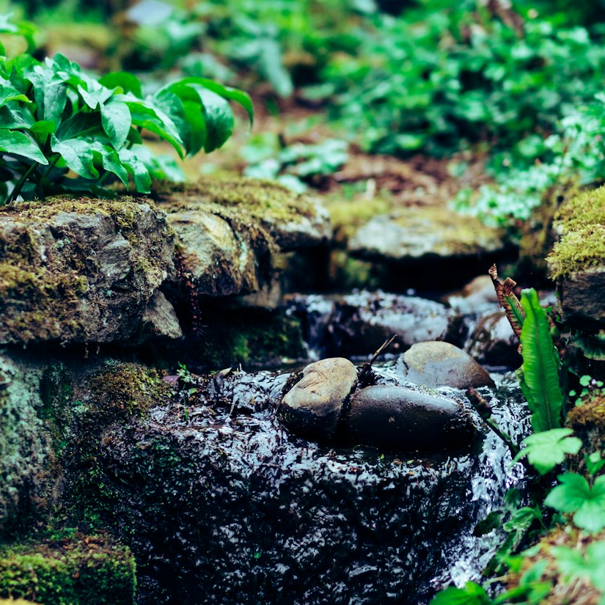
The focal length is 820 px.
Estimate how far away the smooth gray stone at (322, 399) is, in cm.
252.7
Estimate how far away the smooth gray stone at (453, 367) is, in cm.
286.3
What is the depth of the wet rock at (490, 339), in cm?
323.0
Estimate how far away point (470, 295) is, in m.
3.62
